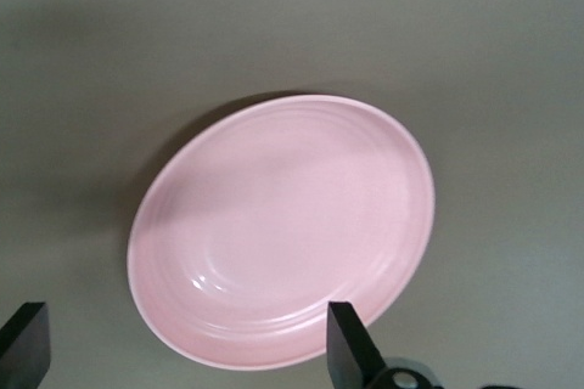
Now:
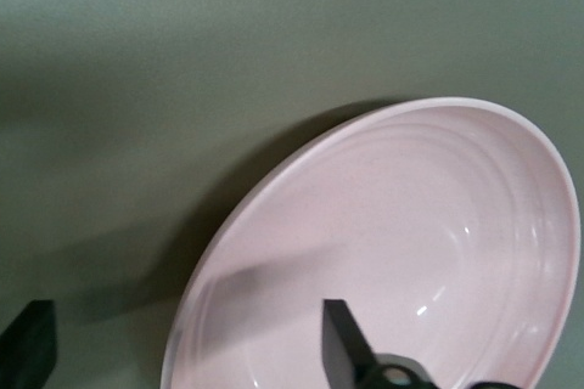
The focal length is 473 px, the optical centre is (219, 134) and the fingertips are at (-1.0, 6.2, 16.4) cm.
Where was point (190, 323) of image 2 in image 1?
[155, 198]
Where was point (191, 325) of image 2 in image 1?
[155, 199]
